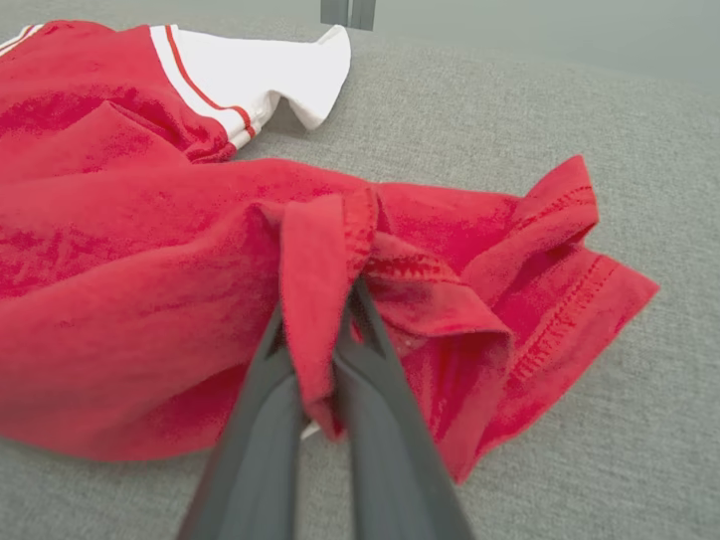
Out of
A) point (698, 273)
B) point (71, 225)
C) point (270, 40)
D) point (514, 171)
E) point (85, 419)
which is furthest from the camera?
point (270, 40)

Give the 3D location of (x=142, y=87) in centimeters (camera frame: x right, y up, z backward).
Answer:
(-10.7, 9.1, -23.0)

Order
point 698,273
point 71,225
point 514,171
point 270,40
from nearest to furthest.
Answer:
1. point 71,225
2. point 698,273
3. point 514,171
4. point 270,40

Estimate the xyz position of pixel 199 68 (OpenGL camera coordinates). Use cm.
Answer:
(-9.3, 11.8, -27.4)

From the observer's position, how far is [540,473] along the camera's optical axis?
0.520 ft

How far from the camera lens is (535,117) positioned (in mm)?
289

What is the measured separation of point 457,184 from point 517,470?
0.423 feet

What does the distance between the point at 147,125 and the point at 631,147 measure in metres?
0.252

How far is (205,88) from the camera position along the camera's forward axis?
260 mm

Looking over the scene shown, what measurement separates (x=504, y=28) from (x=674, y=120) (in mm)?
365

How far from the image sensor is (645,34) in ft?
1.895

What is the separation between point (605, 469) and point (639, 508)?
0.013m

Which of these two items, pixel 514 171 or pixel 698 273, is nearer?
pixel 698 273

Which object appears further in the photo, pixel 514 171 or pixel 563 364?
pixel 514 171

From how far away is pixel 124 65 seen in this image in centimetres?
25.7

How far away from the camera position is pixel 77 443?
0.137 metres

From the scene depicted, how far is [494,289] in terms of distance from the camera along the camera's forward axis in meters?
0.151

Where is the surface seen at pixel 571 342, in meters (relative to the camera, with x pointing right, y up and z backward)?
(0.061, -0.021, -0.151)

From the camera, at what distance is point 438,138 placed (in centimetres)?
26.3

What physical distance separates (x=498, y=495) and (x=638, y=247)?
131 mm

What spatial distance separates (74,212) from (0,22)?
28.6cm

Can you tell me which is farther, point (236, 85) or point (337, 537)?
point (236, 85)

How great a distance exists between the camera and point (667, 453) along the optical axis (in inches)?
6.58
